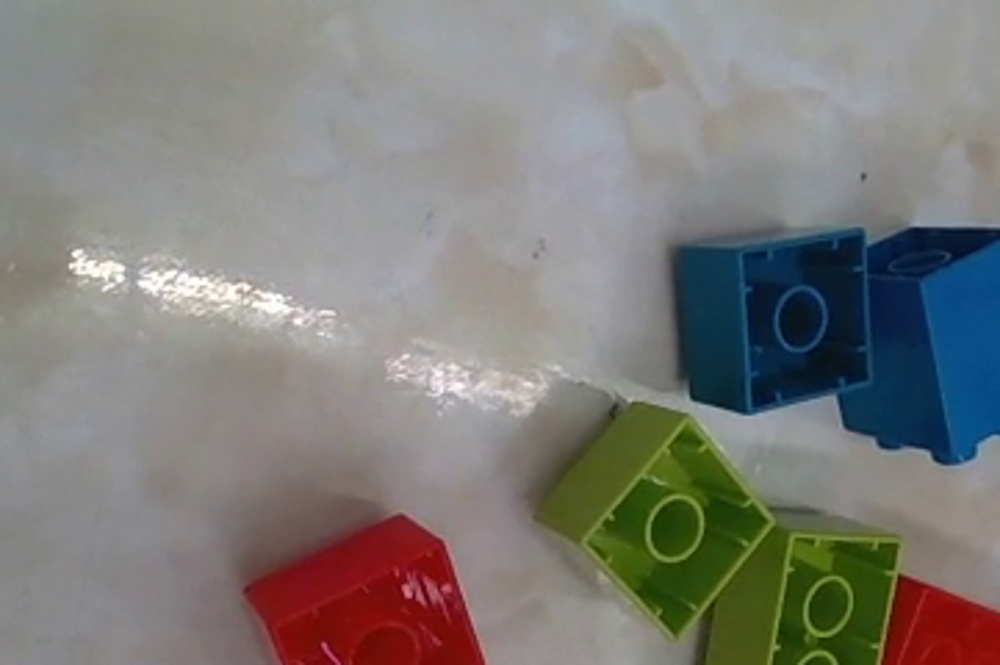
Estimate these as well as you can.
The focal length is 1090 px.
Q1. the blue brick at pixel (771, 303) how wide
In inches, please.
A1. 1.5 inches.

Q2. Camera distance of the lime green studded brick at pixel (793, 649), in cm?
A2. 22.5 centimeters.

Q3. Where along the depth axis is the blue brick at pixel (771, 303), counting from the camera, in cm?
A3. 20.9 centimeters.

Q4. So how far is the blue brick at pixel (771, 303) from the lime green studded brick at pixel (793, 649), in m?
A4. 0.073 meters.

